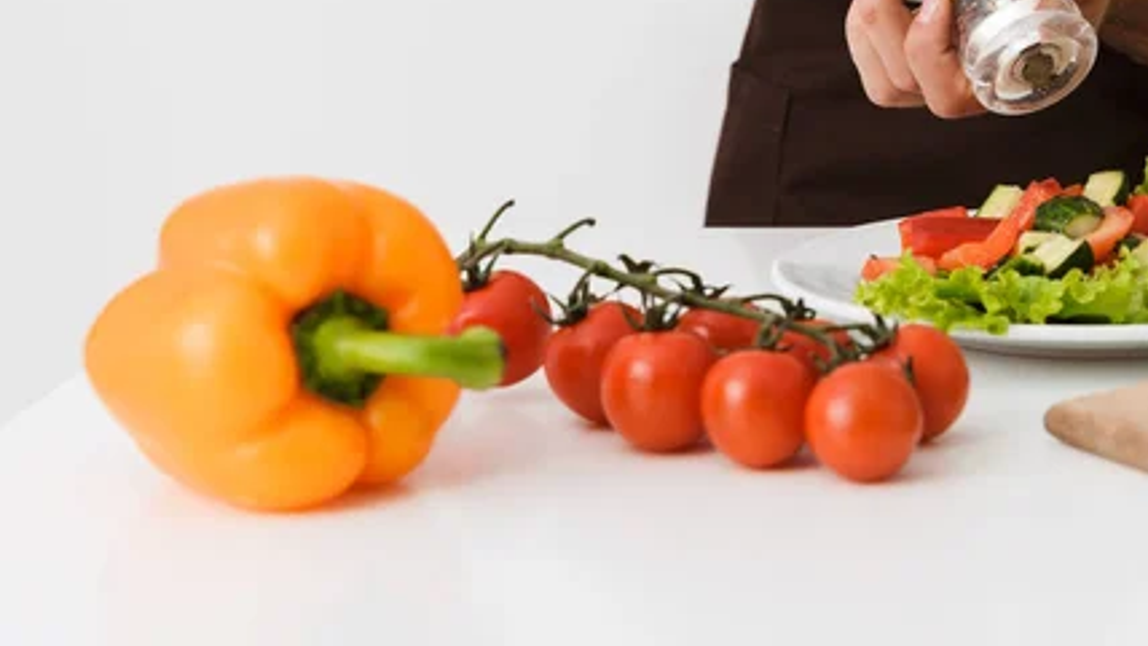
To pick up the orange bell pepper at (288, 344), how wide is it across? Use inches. 4.0
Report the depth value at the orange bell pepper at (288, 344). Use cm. 96.8
